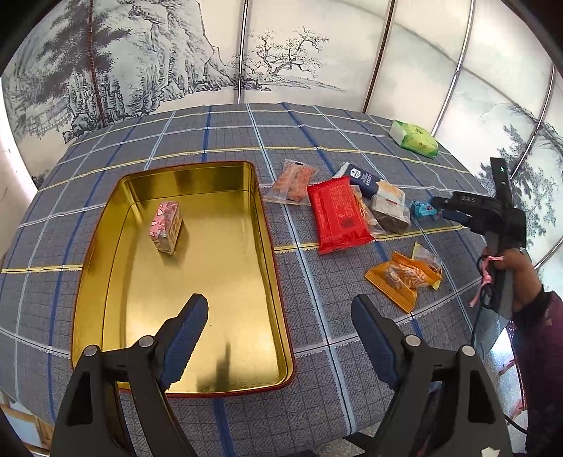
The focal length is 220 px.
> depth of the orange packet at (405, 278)
Reply in plain English.
I'd say 20.2 centimeters.
> If you stretched a string from the navy biscuit box at (364, 178) straight to the red packet at (336, 214), how long would it be? Reply in plain English.
Somewhere around 12.3 centimeters.
> Estimate how far the gold tin at (267, 246) lies from the pink wrapped snack at (167, 227) in the physical scene. Reply in plain English.
I get 10.6 centimeters.
> Check whether the red packet at (336, 214) lies at a greater depth than the gold tin at (267, 246). True or false?
True
> Of the two, pixel (310, 265) and the small blue packet at (424, 210), which one is farther back? Reply in plain English.
That would be the small blue packet at (424, 210).
> What depth does the camera see the pink wrapped snack at (167, 227) at? Reply in plain English.
19.9 centimeters or so.
> closest to cam between pixel (157, 348) and the navy biscuit box at (364, 178)? Reply in plain English.
That would be pixel (157, 348).
> Work out which of pixel (303, 180) and pixel (315, 326) is closer to the camera. Reply in plain English.
Going with pixel (315, 326).
